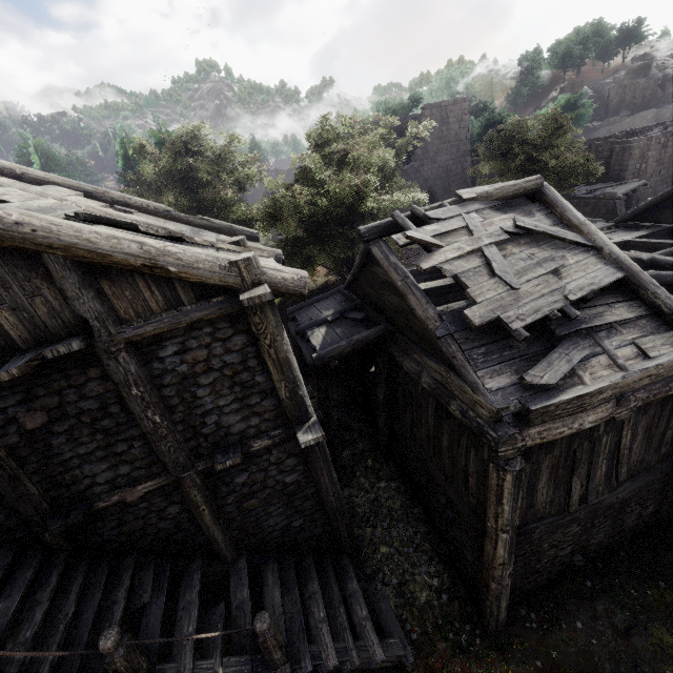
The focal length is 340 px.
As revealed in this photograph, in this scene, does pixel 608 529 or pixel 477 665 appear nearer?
pixel 477 665

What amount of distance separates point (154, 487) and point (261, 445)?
6.82 feet

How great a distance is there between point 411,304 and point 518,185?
15.2 feet

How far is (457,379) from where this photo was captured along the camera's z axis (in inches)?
266

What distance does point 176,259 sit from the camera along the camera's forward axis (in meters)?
5.15

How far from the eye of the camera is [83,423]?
18.7ft

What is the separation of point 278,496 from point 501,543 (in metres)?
4.54

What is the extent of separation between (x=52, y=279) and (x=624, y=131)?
176ft

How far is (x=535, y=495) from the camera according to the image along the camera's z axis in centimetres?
664

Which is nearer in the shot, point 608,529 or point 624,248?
point 608,529

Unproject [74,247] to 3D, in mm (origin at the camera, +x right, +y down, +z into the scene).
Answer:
(-3652, -1237, 4684)

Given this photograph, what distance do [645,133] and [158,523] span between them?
152 ft

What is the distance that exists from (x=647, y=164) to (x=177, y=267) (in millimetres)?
38049

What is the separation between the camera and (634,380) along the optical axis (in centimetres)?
630

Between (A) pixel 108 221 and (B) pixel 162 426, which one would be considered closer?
(A) pixel 108 221

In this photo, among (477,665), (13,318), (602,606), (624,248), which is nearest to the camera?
(13,318)

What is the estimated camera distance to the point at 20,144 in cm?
3709

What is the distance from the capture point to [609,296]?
743 centimetres

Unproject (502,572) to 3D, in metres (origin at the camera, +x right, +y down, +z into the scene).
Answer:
(3.26, 4.65, 6.62)

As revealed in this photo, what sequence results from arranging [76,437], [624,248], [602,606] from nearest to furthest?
[76,437] → [602,606] → [624,248]

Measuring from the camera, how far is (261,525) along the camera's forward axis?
759cm

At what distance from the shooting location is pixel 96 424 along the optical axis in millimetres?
5750

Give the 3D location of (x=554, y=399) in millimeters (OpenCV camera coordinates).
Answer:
(3848, 1103, 5934)
